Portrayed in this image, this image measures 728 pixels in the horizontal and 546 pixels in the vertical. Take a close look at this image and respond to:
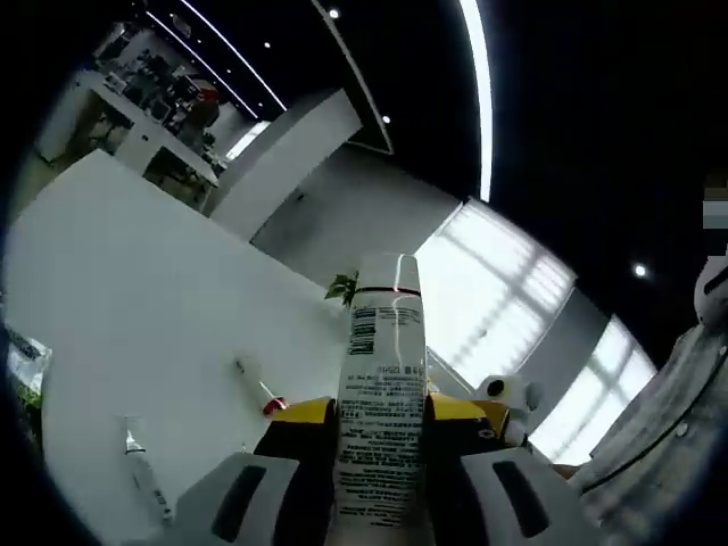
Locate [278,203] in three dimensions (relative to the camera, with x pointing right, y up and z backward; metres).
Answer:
(-1.188, 1.037, -2.652)

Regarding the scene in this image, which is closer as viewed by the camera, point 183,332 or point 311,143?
point 183,332

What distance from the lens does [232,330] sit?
1.527ft

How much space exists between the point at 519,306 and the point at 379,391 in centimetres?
262.5

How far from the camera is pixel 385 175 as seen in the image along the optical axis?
124.09 inches

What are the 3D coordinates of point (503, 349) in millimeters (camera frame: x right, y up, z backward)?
(1318, -638, -2165)

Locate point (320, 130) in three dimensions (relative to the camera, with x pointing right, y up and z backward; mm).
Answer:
(-642, 1843, -2327)

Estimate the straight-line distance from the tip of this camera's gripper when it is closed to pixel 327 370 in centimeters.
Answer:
61.3

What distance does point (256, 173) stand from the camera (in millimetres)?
2189

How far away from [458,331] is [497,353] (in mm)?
481

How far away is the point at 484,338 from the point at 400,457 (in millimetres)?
2492

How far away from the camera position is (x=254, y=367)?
425mm

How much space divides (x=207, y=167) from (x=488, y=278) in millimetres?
3441

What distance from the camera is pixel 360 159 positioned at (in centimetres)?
336.8

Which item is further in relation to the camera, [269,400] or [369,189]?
[369,189]

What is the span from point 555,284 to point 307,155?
3.224 m

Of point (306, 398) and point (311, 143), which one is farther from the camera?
point (311, 143)

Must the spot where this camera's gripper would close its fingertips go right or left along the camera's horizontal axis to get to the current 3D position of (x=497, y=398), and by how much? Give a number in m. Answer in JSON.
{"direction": "right", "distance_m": 0.142}

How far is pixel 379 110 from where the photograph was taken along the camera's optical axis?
2.387 m

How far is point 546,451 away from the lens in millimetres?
1639

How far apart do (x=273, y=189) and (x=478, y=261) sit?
2493 millimetres

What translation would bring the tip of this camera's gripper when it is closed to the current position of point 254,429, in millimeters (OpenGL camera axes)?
(-184, -169, -166)

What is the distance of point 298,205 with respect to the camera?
3423 millimetres

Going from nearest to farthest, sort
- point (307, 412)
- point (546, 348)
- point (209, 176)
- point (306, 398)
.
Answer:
point (307, 412) < point (306, 398) < point (209, 176) < point (546, 348)

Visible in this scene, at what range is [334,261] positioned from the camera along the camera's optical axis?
2995mm

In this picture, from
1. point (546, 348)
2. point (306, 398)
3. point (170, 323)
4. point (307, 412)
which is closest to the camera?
point (307, 412)

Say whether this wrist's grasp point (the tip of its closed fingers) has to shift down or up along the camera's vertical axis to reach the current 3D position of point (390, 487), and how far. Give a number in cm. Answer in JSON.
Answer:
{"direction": "down", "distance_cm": 2.9}
